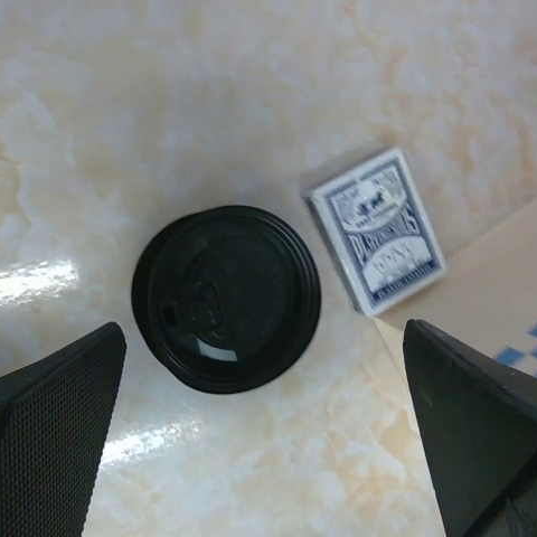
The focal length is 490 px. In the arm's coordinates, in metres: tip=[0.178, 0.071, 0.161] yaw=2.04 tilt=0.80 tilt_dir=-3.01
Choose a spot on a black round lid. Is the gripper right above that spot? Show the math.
Black round lid: pixel (226, 285)
Spot straight below the gripper: (198, 283)
Error right in the image ≈ 0.014 m
Error up in the image ≈ -0.003 m
Image right, in the arm's axes = (cos(yaw), sin(yaw)) = (cos(2.04), sin(2.04)) = (-0.452, 0.892)
Image up, in the arm's axes = (-sin(yaw), cos(yaw)) = (-0.892, -0.452)
Move = error right × image right + error up × image up = 0.014 × (-0.452, 0.892) + (-0.003) × (-0.892, -0.452) = (-0.004, 0.014) m
New position = tip + move = (0.178, 0.071) + (-0.004, 0.014) = (0.174, 0.085) m
Length of the move = √((-0.004)² + 0.014²) = 0.015 m
Lined up (within 0.02 m)? 0.015 < 0.02, so yes
